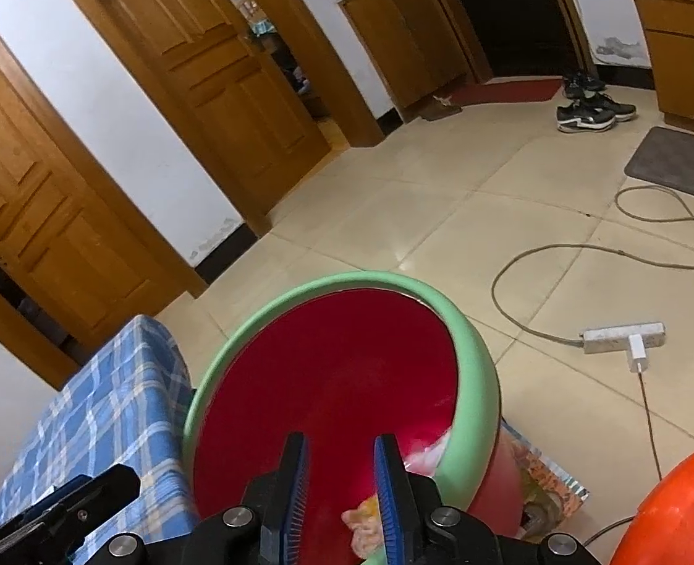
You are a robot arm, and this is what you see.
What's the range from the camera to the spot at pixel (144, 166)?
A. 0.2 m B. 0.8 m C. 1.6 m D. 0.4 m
C. 1.6 m
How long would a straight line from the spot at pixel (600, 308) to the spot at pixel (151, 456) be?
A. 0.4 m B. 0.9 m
B. 0.9 m
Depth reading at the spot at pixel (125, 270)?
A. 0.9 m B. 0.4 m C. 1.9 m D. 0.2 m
C. 1.9 m
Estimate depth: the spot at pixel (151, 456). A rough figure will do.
0.2 m
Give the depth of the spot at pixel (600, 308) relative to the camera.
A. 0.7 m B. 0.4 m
A. 0.7 m
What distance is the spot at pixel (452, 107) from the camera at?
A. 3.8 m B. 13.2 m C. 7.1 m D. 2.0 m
D. 2.0 m
